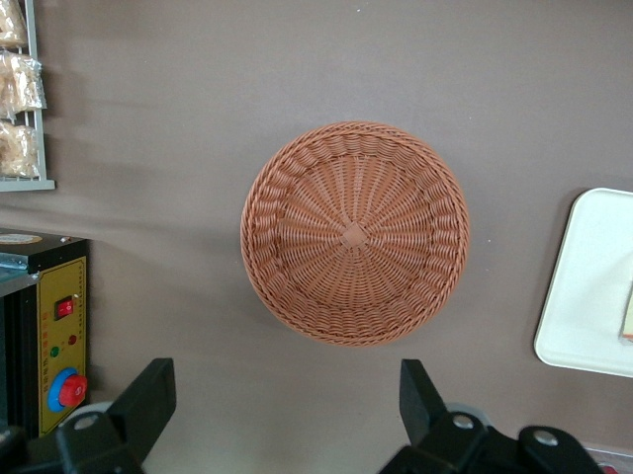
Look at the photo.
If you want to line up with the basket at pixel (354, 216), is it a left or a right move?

right

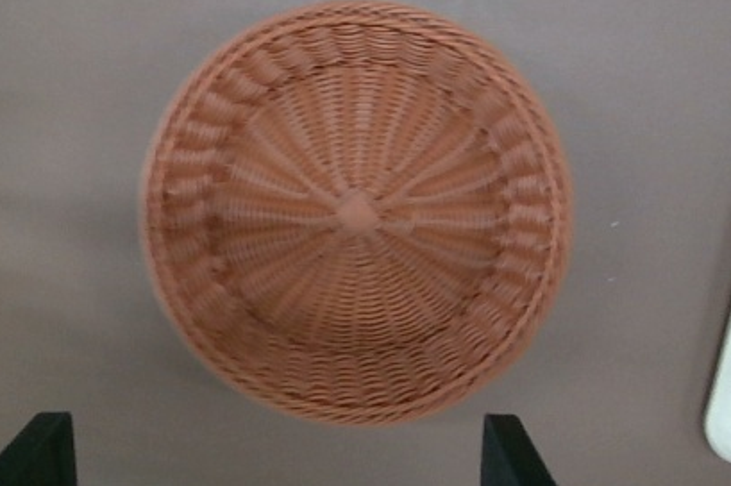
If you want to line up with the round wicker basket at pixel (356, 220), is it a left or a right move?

right

